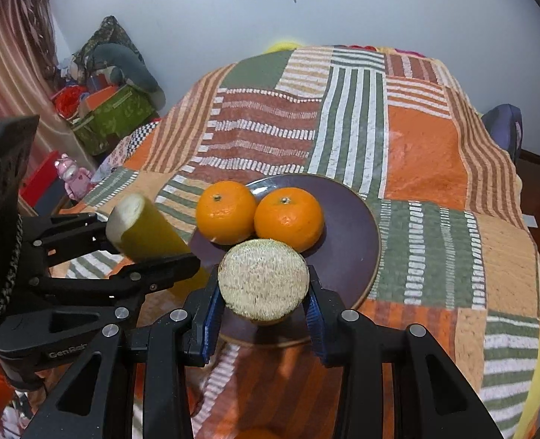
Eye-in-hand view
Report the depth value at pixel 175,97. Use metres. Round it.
Approximately 1.29 m.
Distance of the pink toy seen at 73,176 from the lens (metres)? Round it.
Maybe 0.66 m.
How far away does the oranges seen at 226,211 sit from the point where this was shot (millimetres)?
The camera is 210 mm from the oranges seen at 226,211.
